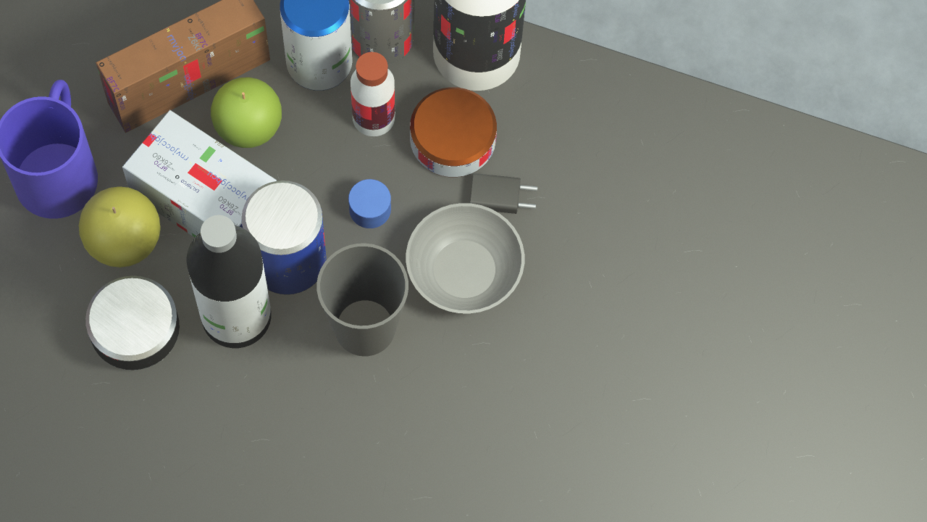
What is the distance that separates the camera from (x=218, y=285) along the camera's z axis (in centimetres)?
186.8

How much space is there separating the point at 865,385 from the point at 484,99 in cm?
46.0

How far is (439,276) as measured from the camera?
2037 millimetres

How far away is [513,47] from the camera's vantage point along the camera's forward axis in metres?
2.066

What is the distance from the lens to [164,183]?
199.8 centimetres

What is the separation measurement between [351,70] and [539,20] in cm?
100.7

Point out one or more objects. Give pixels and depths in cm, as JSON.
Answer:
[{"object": "can", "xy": [132, 322], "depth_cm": 197.9}, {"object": "cup", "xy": [363, 296], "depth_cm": 201.9}]

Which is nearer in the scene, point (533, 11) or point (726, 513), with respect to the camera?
point (726, 513)

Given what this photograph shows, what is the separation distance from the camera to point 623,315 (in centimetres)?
203.1

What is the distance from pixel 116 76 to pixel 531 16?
1175mm

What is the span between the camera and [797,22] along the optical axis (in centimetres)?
309.9

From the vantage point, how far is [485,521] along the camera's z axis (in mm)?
1952

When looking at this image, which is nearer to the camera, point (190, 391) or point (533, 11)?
point (190, 391)

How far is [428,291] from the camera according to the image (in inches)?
79.38

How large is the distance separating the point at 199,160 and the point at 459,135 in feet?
0.831

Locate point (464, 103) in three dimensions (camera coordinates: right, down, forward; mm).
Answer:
(1, -154, 2072)

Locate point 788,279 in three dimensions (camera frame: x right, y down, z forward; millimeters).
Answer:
(314, 18, 2049)
